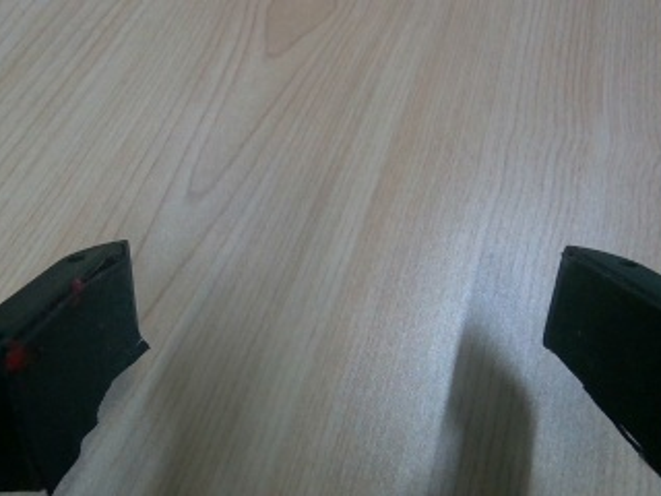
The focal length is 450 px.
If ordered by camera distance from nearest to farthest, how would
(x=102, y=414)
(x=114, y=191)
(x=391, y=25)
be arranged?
(x=102, y=414)
(x=114, y=191)
(x=391, y=25)

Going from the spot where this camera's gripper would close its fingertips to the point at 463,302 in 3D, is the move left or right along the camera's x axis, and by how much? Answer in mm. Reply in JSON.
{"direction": "right", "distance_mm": 32}

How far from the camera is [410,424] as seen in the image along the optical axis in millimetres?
102

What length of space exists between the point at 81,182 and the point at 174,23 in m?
0.07

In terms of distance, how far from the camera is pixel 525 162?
13.6cm

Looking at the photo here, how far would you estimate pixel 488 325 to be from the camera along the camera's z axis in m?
0.11

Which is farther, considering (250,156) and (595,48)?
(595,48)

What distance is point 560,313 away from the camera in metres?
0.09

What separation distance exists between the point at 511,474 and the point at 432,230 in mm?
60

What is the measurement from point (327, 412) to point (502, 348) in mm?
45

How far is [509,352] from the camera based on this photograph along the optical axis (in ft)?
0.36

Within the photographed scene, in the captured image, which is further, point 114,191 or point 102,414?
point 114,191

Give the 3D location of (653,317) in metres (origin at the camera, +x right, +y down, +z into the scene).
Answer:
(0.048, 0.010, 0.070)

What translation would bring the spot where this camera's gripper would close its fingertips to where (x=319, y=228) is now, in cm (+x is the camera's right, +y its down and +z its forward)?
(-0.5, -1.3, 0.8)

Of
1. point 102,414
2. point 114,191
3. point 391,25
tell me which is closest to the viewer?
point 102,414

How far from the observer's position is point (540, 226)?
0.13 m

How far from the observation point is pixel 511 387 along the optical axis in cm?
10.7

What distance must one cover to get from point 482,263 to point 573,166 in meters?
0.04

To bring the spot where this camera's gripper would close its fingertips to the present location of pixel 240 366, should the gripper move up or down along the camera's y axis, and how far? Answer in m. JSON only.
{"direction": "down", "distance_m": 0.020}

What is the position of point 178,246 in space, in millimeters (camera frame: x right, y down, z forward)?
(-41, 0, 117)

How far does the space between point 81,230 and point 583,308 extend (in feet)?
0.39

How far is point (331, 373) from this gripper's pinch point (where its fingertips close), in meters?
0.02

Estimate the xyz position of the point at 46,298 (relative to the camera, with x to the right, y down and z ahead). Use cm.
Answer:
(-4.4, 0.8, 6.5)

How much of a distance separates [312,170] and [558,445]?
0.298ft

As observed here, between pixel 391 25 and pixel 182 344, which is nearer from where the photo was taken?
pixel 182 344

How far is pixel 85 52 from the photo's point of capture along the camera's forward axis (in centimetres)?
14.6

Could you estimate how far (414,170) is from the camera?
5.21 inches
